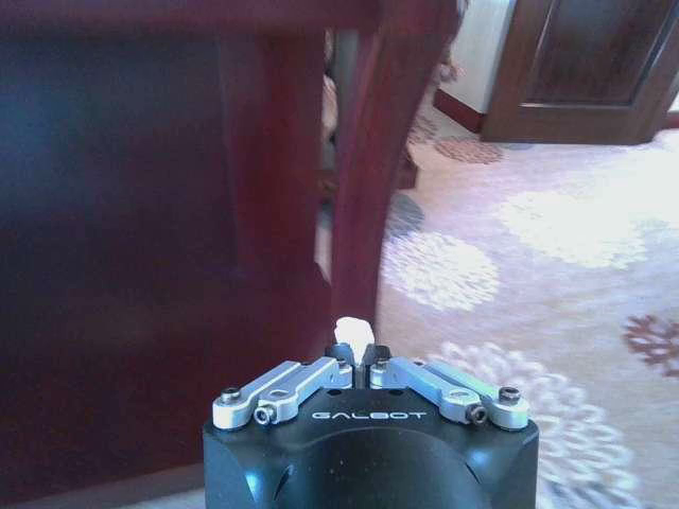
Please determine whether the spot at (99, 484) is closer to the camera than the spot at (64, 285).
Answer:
yes
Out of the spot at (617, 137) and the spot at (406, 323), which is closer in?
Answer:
spot at (406, 323)
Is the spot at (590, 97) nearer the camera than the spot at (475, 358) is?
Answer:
no
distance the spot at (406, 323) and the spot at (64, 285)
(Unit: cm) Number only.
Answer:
71.8
